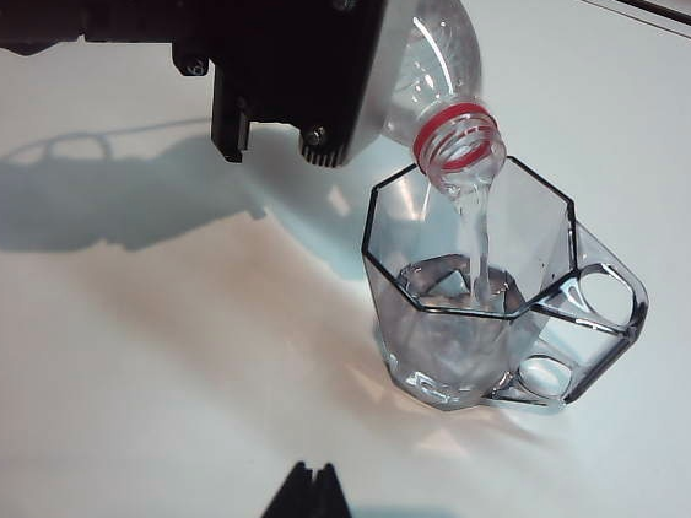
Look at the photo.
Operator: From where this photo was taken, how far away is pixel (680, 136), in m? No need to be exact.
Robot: Looks like 0.37 m.
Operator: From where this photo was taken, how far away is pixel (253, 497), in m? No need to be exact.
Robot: Looks like 0.25 m.
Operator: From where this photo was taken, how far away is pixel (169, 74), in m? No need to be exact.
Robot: Looks like 0.44 m.
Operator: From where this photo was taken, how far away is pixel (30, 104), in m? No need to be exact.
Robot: Looks like 0.42 m.
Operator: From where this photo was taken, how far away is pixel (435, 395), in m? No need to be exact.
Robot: Looks like 0.26 m.
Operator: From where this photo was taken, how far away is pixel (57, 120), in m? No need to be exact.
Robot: Looks like 0.41 m.
